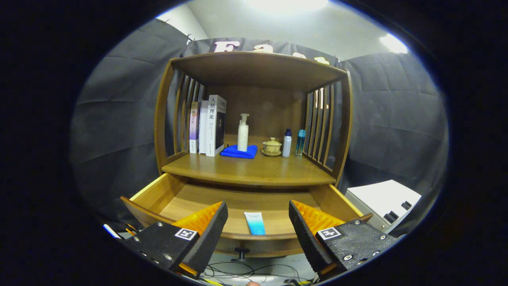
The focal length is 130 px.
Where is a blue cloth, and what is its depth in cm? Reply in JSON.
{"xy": [230, 152], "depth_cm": 50.6}
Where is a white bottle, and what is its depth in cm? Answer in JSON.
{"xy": [242, 127], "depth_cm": 52.9}
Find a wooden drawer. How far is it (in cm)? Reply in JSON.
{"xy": [175, 196], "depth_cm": 33.8}
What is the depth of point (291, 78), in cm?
41.0
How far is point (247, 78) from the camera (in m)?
0.454
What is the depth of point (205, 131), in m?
0.467
